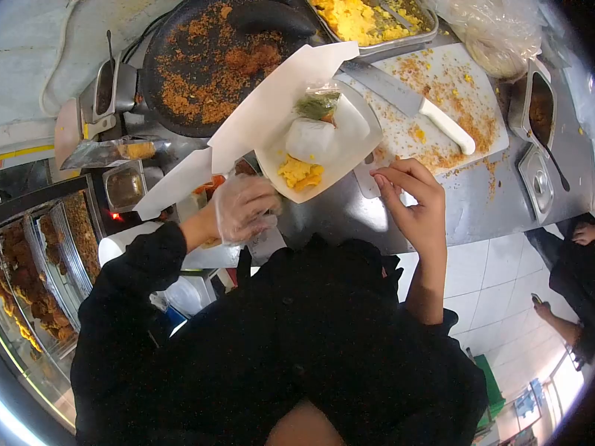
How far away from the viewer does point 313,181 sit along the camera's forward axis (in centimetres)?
40.1

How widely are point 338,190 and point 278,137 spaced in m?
0.147

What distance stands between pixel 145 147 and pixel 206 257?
0.380 meters

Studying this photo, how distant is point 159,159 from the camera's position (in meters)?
0.513

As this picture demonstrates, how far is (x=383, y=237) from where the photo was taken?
44.1 cm

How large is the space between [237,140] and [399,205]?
22.6cm

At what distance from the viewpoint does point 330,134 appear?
351 millimetres

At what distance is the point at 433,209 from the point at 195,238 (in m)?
0.328

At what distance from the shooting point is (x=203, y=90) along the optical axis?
358 millimetres

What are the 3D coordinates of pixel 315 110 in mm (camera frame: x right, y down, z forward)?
(32, -179, 335)

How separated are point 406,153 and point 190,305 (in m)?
0.658

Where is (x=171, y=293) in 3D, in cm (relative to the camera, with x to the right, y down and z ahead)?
(-37.0, 21.2, 58.3)

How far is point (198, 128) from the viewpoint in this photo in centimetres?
35.4

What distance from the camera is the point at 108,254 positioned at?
0.359 metres

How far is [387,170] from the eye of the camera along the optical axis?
243 mm

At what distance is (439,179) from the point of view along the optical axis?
0.373 metres

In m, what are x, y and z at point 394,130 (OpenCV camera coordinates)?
(0.176, -0.162, 0.359)

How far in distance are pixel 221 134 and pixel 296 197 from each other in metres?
0.177

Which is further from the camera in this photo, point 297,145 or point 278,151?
point 278,151
